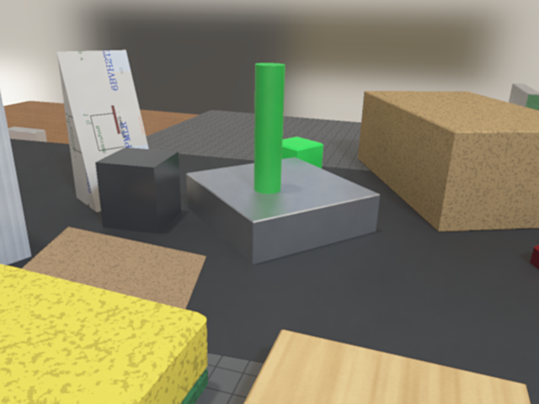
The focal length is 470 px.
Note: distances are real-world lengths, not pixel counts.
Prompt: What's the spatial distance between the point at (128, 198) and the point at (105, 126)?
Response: 6.0cm.

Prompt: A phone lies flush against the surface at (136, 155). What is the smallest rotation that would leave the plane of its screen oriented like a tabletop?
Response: 0 degrees.

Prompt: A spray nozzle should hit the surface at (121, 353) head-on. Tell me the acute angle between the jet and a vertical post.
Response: 0 degrees.

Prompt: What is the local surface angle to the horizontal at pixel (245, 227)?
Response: 90 degrees.

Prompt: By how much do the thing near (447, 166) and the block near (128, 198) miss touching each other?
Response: 14.0cm.

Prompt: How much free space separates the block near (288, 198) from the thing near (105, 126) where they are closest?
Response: 2.7cm.

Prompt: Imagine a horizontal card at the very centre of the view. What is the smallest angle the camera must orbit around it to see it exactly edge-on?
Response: 21 degrees.

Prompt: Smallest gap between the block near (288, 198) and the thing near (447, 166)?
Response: 3.4cm.

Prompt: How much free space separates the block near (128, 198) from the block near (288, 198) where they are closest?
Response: 0.6cm.

